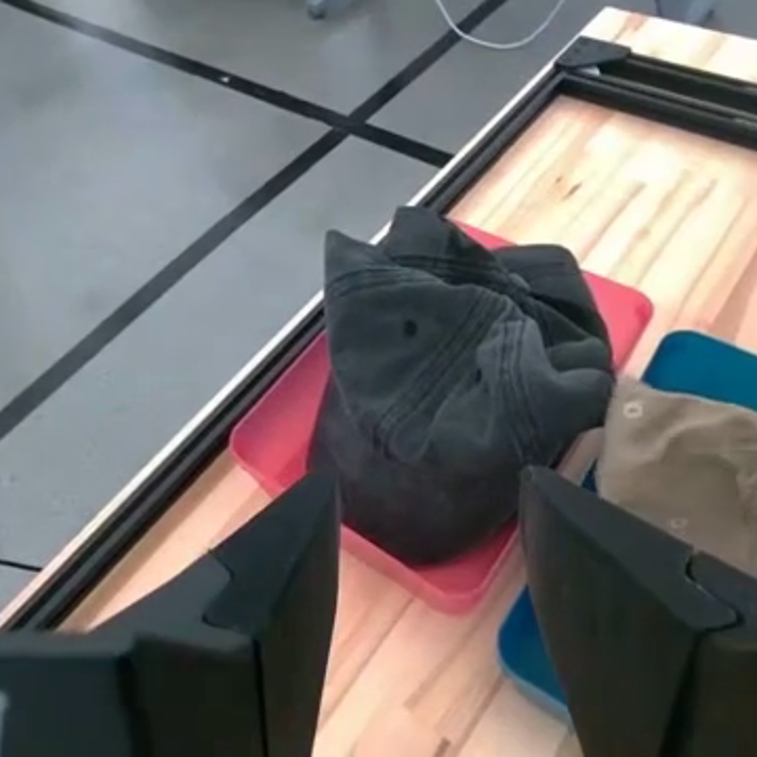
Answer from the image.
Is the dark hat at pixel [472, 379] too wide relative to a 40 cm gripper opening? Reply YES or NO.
NO.
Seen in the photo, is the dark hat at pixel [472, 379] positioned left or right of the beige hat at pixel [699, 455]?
Left.
